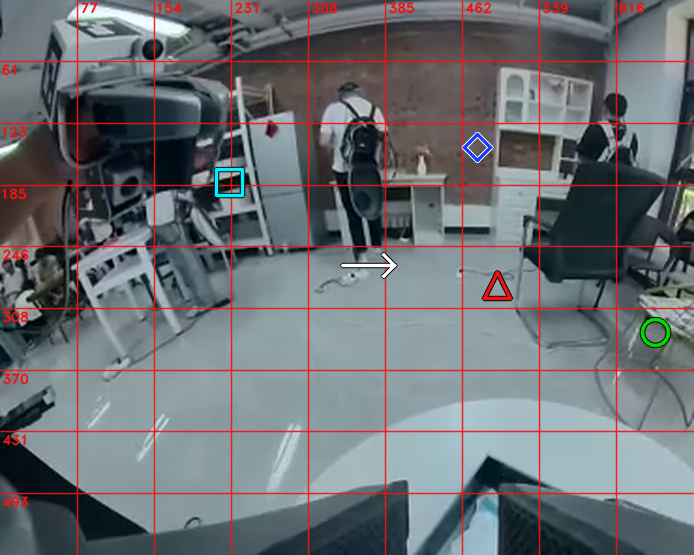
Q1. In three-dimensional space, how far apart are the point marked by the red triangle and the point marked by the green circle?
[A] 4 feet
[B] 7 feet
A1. A

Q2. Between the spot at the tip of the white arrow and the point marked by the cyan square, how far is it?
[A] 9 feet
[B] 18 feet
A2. A

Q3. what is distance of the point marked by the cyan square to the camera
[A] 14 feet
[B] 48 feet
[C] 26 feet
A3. A

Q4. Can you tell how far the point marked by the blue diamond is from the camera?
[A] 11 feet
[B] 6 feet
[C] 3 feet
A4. A

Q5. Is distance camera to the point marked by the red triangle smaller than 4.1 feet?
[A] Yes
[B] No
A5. B

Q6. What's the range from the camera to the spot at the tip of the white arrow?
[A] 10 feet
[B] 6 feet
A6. A

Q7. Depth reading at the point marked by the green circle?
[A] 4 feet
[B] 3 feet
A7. A

